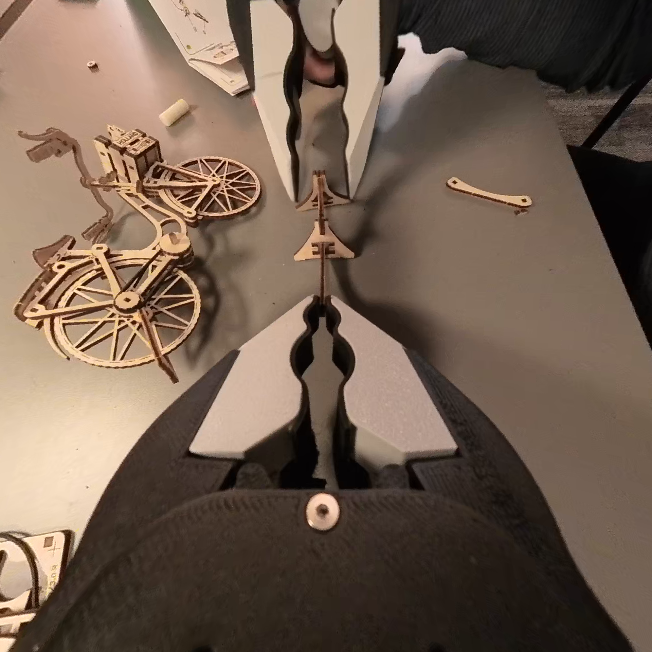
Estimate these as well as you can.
[request] Need the farther of the foam cylinder @ (173, 112) and the thin wooden strip @ (321, 278) from the camera.
[reply] the foam cylinder
[request] Estimate the depth separation of the point at (496, 132) relative to the grey table @ (476, 317). No need to be exact. Spell it out.
[reply] five centimetres
[request] Estimate the camera's range to the point at (234, 212). No need to be exact. Spell it out.
[reply] nineteen centimetres
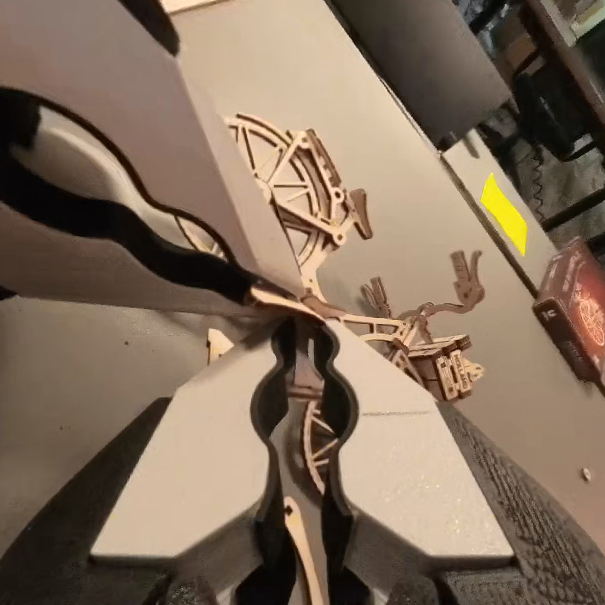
[request] Need the farther of the grey table @ (376, 182) and the point at (565, 79) from the camera.
[reply] the point at (565, 79)
[request] Estimate the depth separation of the wooden bicycle model @ (292, 182) relative to the point at (181, 527). No need to be exact. Spell it out.
[reply] thirteen centimetres
[request] Estimate the camera's range to the dark box @ (575, 306). No need to be exact. Spell it out.
[reply] forty-three centimetres
